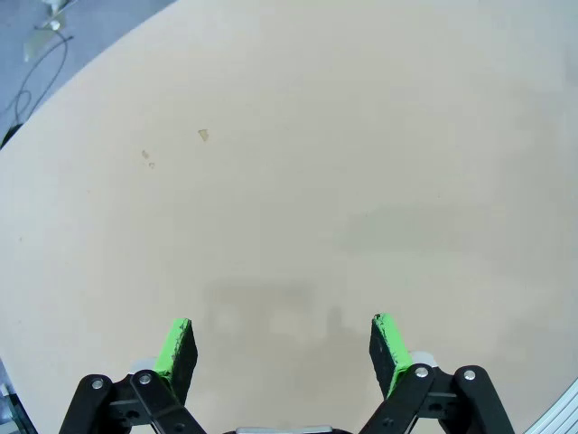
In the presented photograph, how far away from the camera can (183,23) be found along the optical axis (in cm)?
30.2

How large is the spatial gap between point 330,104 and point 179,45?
183 millimetres

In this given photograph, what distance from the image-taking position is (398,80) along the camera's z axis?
277mm

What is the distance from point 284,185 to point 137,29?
279 mm

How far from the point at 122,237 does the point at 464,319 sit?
319mm

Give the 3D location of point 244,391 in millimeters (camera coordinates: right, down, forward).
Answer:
(-44, 134, 255)

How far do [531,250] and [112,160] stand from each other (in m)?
0.418

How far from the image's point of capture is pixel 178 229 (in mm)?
275

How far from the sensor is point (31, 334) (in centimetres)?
27.1

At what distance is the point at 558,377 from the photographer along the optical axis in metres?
0.235

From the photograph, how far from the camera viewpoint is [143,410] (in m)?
0.087

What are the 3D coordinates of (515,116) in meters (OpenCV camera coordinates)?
(0.223, -0.120, 0.264)

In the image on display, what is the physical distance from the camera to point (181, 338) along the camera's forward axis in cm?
11.8

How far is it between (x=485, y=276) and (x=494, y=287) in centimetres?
1.5

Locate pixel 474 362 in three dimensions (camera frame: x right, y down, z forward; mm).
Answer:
(159, 113, 244)

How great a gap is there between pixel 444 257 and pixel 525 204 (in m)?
0.102

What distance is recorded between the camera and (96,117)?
296 millimetres

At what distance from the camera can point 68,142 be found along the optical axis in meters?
0.296
